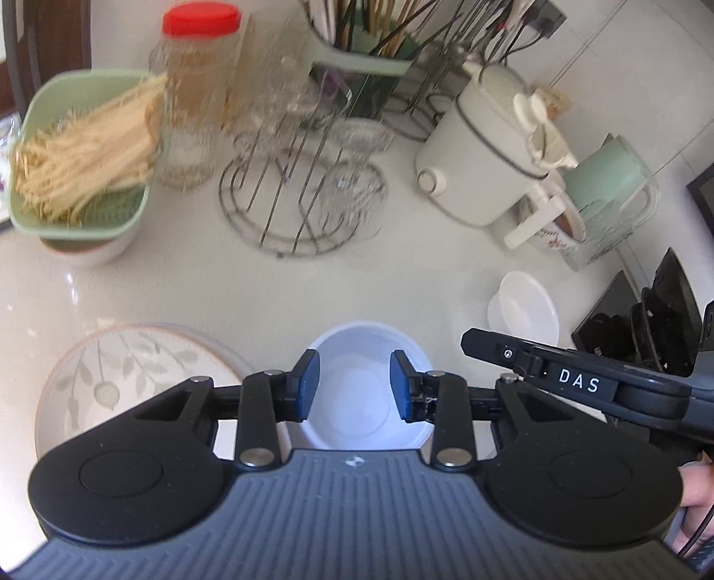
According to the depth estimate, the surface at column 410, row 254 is 41.0 centimeters from the camera.
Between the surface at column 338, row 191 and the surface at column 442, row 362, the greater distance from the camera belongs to the surface at column 442, row 362.
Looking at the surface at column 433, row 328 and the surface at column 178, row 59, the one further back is the surface at column 433, row 328.
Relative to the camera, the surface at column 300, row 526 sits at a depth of 4.2 centimeters.
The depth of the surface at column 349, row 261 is 37.0 centimeters.
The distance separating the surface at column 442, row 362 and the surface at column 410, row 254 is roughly 13.8 centimeters.
